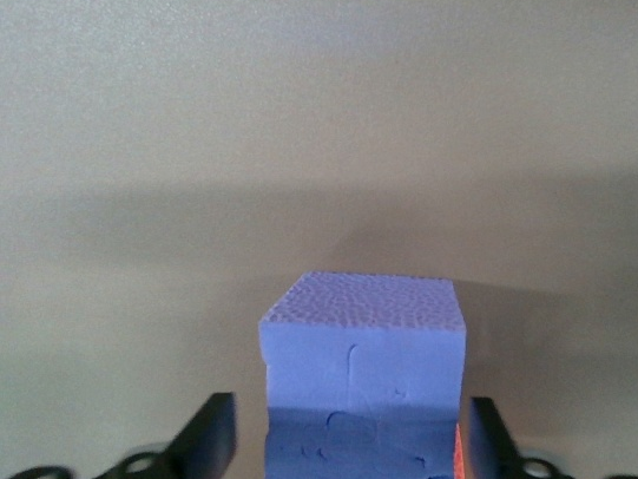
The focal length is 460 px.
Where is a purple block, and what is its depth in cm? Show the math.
Position in the image: (360, 411)
Edges: (266, 386), (459, 400)
Size in the image = sqrt((459 - 266)^2 + (400 - 386)^2) = 194 px
Real size ≈ 5.2 cm
Depth = focal length * real size / size in the image = 460 * 5.2 / 194 = 12.3 cm
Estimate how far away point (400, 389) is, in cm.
12.0
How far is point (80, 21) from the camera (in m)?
0.158
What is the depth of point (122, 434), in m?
0.220
